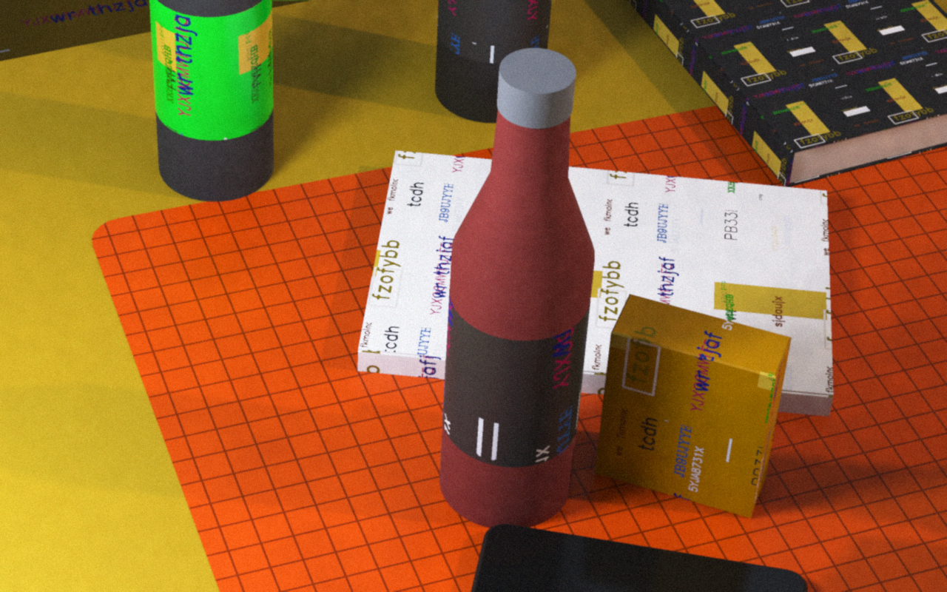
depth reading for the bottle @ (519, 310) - 96.9 centimetres
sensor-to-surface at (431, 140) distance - 126.5 centimetres
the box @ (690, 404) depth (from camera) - 103.7 centimetres
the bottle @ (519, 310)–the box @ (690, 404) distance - 11.0 centimetres
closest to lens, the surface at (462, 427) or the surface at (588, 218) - the surface at (462, 427)
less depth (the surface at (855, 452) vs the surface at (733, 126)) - the surface at (855, 452)
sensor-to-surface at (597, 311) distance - 114.8 centimetres
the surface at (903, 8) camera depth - 133.5 centimetres
